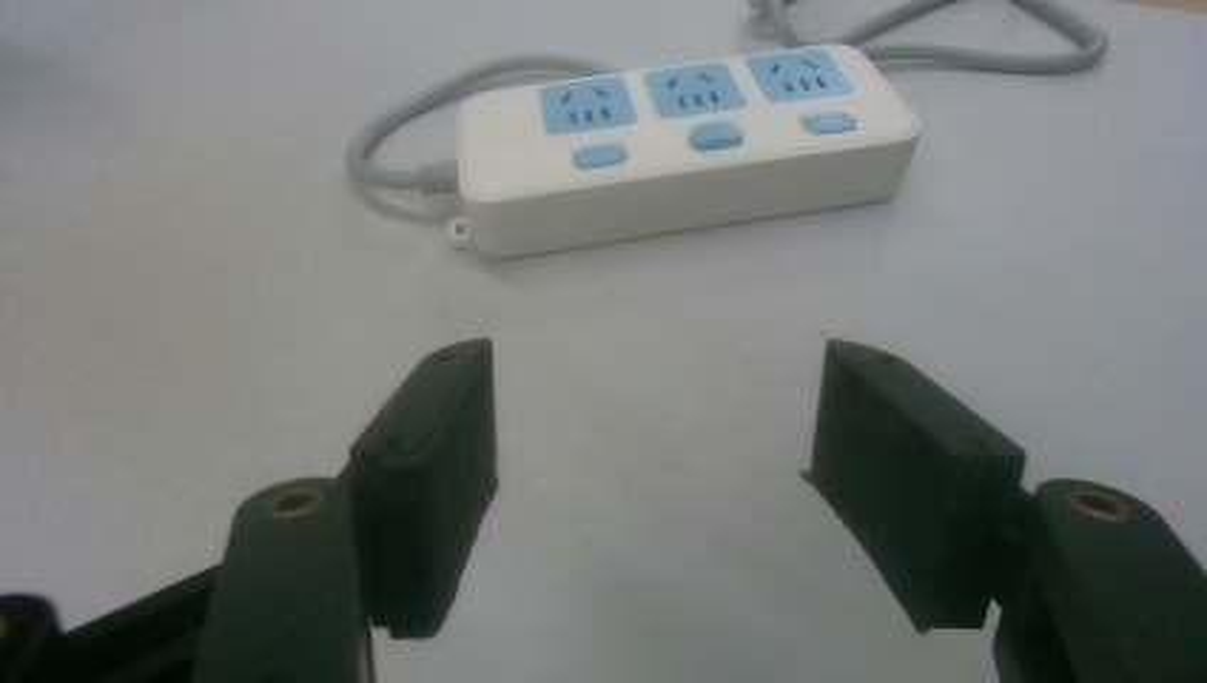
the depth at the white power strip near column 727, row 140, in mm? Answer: ~217 millimetres
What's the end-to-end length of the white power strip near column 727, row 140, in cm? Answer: ~16.4 centimetres
